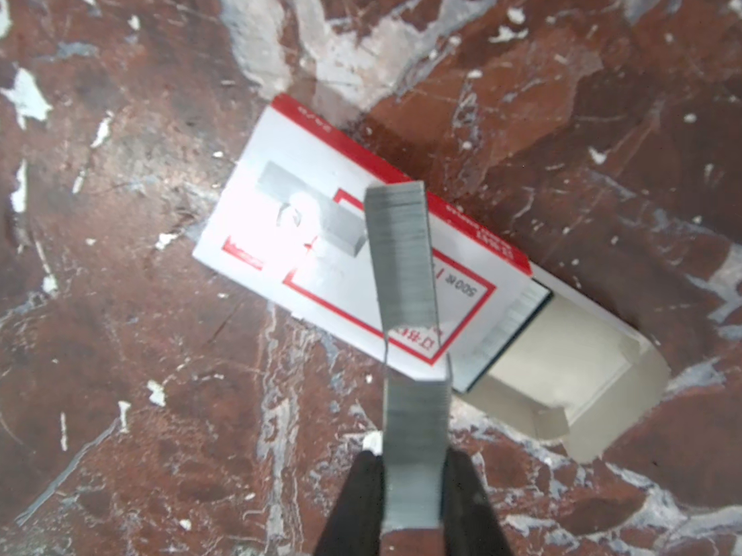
Question: how far r the fingers from the box at (x=551, y=364)
Answer: About 0.052m

